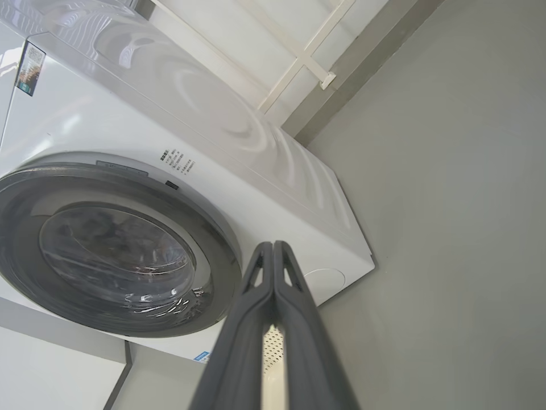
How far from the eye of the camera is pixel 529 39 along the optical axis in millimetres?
566

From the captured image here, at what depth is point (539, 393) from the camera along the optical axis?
1.056ft

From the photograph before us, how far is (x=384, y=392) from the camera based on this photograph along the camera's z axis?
467 mm

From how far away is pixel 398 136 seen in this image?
2.481 feet

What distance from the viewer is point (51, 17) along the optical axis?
31.2 centimetres

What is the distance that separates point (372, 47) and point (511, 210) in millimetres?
761

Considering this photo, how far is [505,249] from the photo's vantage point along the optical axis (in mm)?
429

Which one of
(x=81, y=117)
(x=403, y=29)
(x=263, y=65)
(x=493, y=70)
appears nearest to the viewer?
(x=81, y=117)

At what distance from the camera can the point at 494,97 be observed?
0.573 metres

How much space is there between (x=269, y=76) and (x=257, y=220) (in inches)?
33.48

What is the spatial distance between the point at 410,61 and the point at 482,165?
1.695 ft

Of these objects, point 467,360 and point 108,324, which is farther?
point 108,324

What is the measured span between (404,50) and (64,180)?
3.442 feet

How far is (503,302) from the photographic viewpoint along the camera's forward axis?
1.306ft

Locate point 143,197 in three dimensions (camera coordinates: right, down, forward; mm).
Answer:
(-169, -9, 354)

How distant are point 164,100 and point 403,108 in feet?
2.225

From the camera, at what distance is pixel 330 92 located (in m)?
1.066

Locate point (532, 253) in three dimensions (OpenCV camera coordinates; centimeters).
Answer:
(37.0, 7.0, 39.8)

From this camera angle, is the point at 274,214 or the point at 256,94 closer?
the point at 274,214

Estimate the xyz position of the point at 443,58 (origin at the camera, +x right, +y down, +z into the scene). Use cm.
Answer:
(46.6, -40.2, 76.1)

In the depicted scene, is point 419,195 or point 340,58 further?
point 340,58

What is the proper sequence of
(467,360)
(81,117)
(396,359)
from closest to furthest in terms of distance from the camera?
1. (81,117)
2. (467,360)
3. (396,359)

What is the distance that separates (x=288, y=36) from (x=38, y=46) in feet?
3.045
